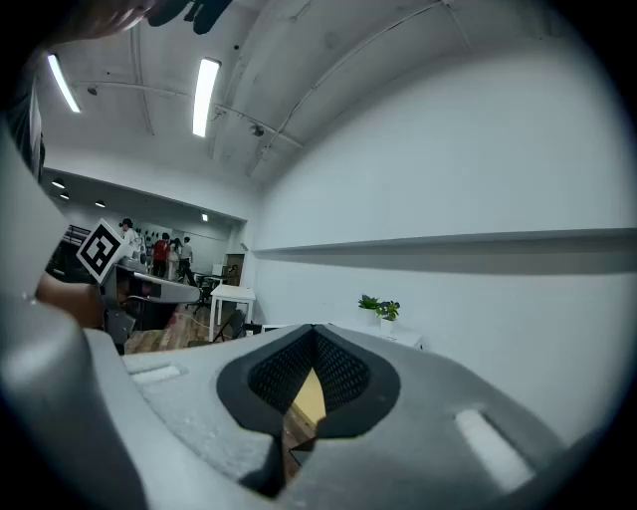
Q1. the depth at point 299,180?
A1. Approximately 1.83m

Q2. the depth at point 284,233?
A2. Approximately 1.86m

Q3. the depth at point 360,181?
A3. Approximately 1.01m

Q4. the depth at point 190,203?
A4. Approximately 2.35m

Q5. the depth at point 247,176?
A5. Approximately 3.07m

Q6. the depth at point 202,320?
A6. Approximately 2.31m

